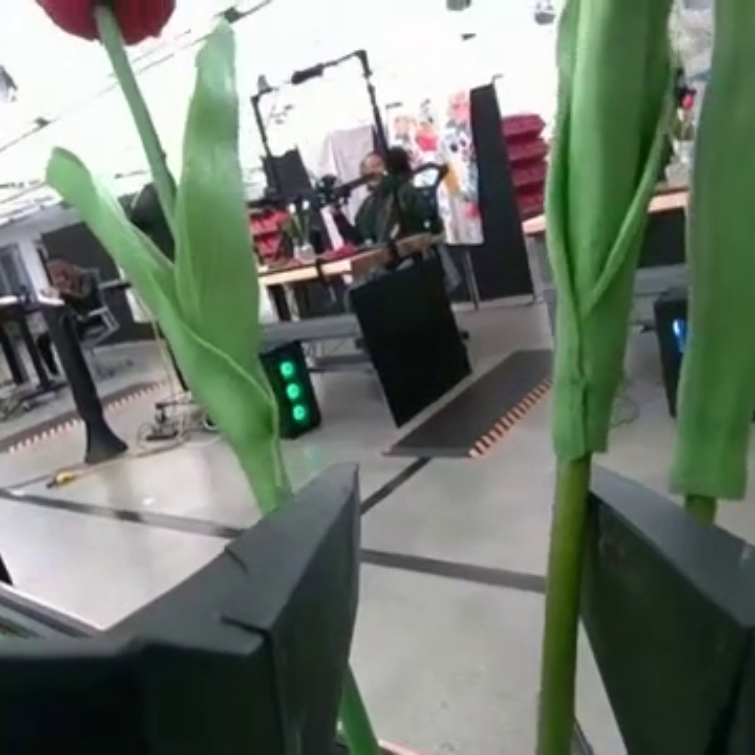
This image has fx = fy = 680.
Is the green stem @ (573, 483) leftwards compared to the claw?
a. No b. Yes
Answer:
a
